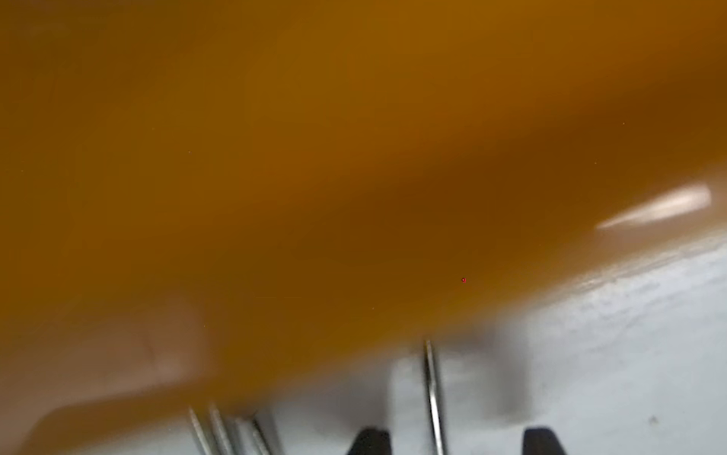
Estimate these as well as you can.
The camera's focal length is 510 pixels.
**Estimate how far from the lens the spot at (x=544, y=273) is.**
Around 87 mm

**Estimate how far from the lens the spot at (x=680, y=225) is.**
Around 81 mm

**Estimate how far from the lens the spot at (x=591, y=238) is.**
Around 83 mm

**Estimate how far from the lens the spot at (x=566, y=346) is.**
Around 94 mm

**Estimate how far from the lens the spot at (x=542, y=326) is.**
Around 93 mm

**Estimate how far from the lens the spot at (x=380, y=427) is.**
Around 105 mm

